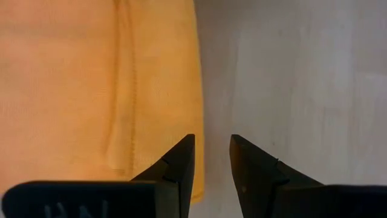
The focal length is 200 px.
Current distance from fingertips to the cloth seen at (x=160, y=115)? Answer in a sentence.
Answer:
It measures 0.064 m.
